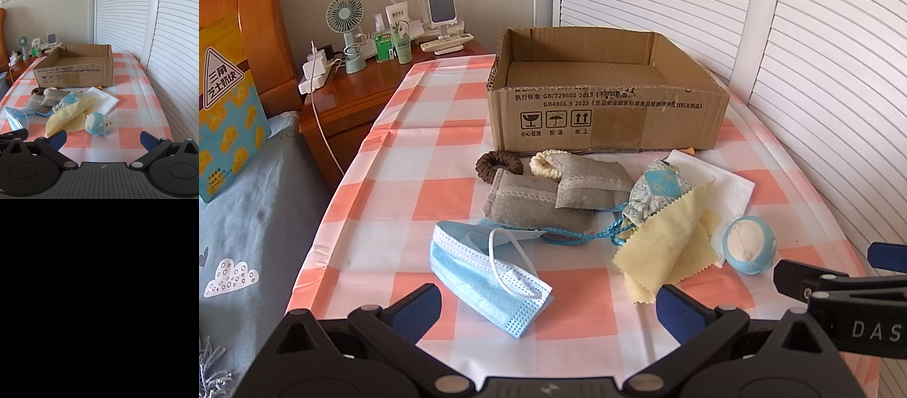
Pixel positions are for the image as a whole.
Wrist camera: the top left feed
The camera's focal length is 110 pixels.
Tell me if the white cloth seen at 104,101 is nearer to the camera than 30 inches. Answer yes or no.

yes

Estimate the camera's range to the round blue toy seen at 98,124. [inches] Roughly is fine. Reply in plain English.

Roughly 8 inches from the viewpoint.

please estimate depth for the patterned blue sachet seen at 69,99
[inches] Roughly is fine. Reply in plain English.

10 inches or so.

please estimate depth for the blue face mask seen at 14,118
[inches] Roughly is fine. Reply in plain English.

The blue face mask seen at 14,118 sits about 8 inches away.

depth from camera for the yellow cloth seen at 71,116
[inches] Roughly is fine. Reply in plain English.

Depth: 10 inches.

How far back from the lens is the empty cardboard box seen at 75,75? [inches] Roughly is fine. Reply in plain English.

Its depth is about 13 inches.

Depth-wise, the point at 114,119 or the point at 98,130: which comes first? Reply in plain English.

The point at 98,130 is nearer.

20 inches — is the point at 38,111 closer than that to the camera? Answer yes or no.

yes

